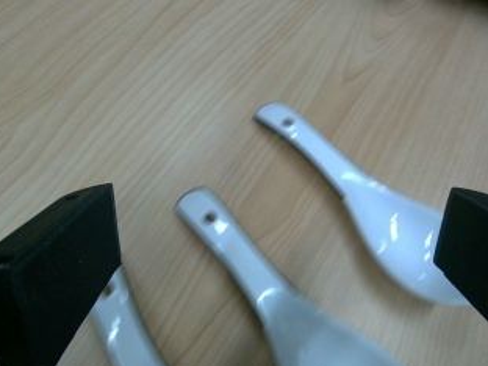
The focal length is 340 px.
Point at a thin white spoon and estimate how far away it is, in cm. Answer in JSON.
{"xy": [136, 360], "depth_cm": 12.6}
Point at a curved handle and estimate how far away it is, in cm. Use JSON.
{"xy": [276, 116], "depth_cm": 18.5}
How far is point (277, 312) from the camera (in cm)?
13.5
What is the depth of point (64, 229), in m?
0.069
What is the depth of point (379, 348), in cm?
14.5
